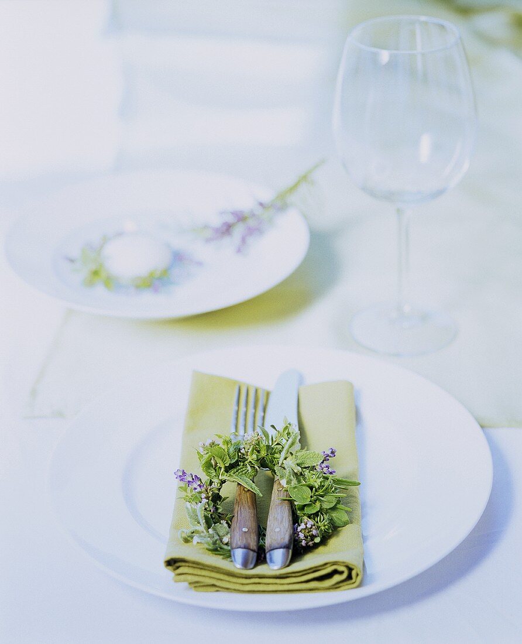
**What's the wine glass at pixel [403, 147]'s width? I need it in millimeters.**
105 mm.

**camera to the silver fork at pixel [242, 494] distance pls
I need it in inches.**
26.9 in.

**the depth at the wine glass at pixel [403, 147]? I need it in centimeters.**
91.1 cm.

